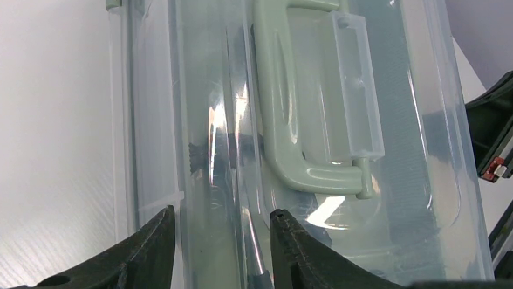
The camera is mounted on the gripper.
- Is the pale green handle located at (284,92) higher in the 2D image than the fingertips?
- Yes.
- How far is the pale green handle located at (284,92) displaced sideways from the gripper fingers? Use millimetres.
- Estimate: 27 mm right.
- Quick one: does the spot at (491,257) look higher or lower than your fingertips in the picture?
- In the picture, the spot at (491,257) appears lower than the fingertips.
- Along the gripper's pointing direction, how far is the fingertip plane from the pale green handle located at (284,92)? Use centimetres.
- 5.4 cm forward.
